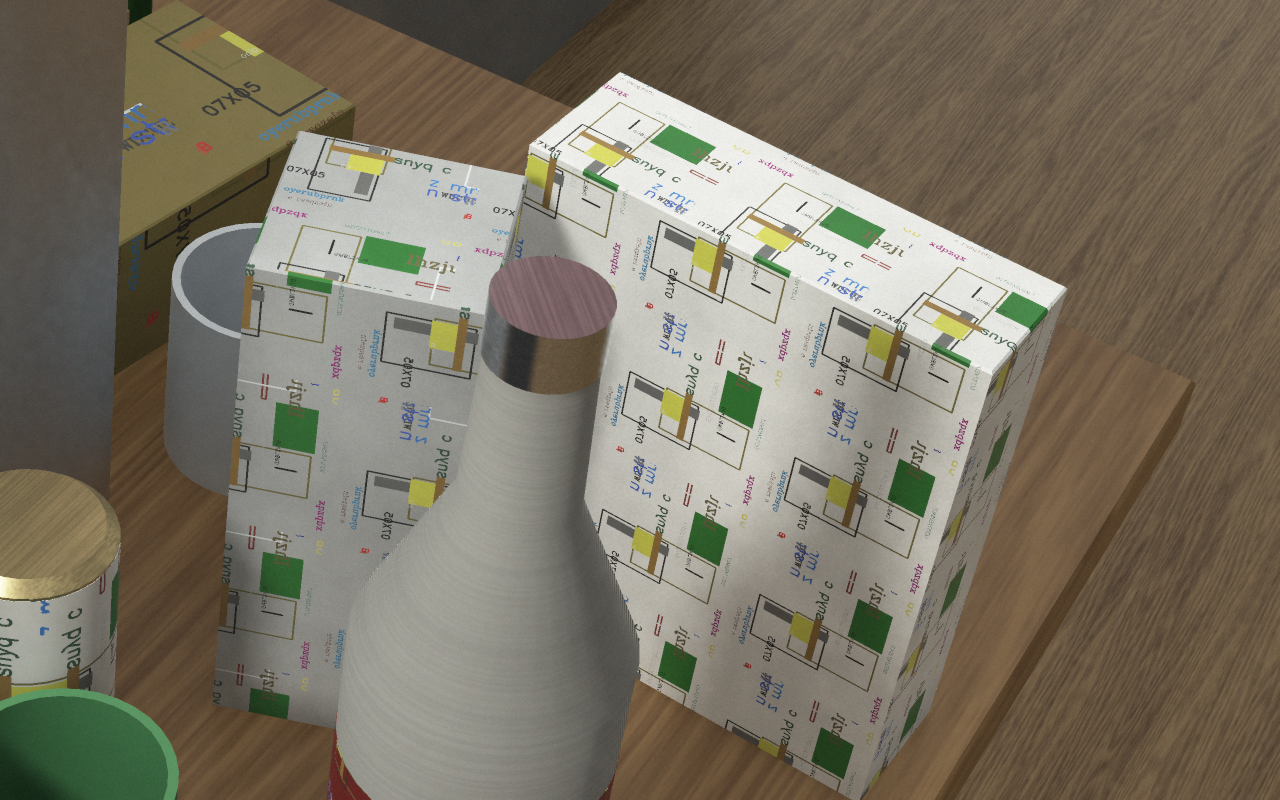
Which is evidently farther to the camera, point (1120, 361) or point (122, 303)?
point (1120, 361)

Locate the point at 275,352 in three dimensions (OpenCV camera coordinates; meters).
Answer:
(-0.109, -0.014, 0.829)

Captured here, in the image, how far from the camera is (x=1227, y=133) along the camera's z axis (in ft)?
9.626

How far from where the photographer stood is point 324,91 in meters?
1.095

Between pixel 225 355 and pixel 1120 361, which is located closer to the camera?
pixel 225 355

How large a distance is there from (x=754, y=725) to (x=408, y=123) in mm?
363

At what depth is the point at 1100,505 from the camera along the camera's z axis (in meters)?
1.078

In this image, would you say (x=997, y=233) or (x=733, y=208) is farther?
(x=997, y=233)

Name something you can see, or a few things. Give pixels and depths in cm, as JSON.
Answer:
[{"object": "box", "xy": [347, 398], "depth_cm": 83.7}]

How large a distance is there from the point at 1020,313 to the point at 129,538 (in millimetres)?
338

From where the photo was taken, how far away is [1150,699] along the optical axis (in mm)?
2287

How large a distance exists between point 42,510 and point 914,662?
0.291 metres

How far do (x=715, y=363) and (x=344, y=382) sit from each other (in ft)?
0.392

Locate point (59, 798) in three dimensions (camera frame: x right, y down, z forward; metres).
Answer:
(-0.173, 0.119, 0.831)

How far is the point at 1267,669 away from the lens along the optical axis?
7.658 ft

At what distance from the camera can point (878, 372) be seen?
0.840m

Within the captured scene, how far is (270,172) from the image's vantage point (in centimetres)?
106.5

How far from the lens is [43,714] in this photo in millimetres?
805
